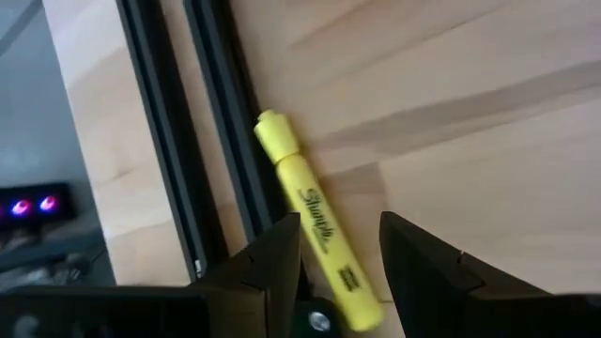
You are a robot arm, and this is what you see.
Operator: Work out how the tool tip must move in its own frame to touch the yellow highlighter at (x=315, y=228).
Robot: left 0.4 centimetres, down 3.2 centimetres and forward 5.1 centimetres
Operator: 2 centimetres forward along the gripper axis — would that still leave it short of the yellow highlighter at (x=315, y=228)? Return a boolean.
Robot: true
